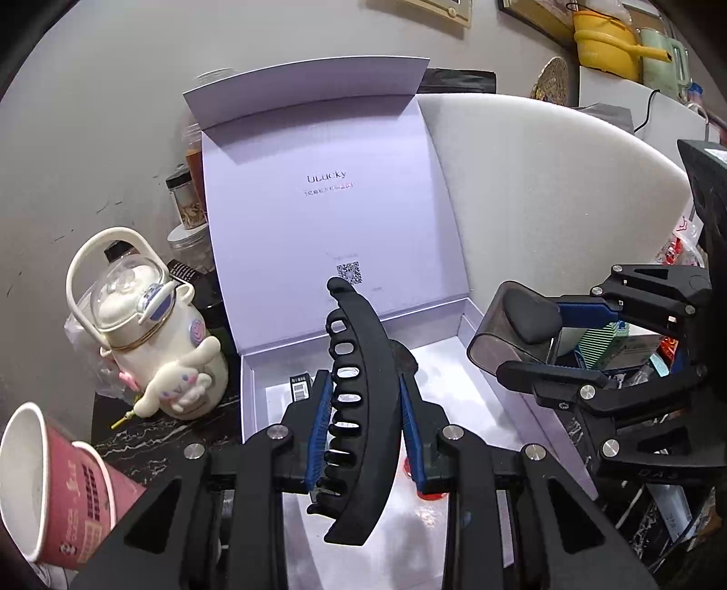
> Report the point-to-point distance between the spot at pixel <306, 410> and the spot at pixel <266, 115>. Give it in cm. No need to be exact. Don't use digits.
Twenty-six centimetres.
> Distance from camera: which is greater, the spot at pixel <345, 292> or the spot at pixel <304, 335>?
The spot at pixel <304, 335>.
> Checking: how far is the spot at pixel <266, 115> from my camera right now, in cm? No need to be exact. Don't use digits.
Twenty-one centimetres.
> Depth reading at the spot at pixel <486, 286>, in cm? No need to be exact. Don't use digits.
Twenty-five centimetres.
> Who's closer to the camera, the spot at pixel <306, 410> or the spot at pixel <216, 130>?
The spot at pixel <306, 410>.
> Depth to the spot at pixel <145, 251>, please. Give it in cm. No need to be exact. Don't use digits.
Nineteen centimetres.
